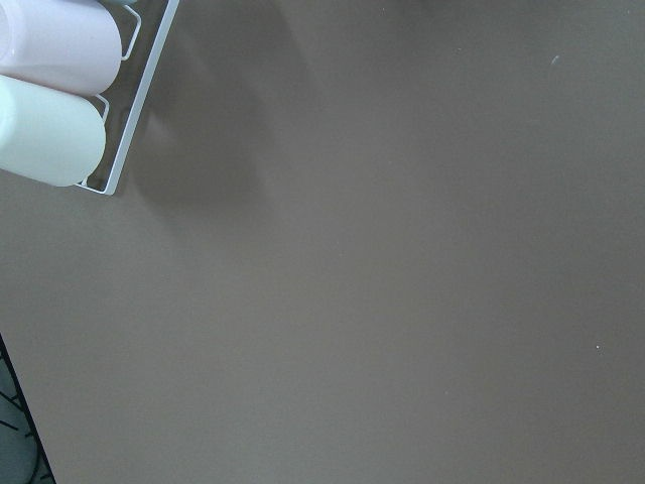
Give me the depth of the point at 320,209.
Around 428 mm
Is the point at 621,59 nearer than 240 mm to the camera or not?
No
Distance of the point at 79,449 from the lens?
Around 457 mm
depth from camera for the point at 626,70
Around 395 mm
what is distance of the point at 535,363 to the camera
Around 401 mm
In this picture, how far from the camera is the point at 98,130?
Around 372 mm
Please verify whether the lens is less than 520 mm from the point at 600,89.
Yes
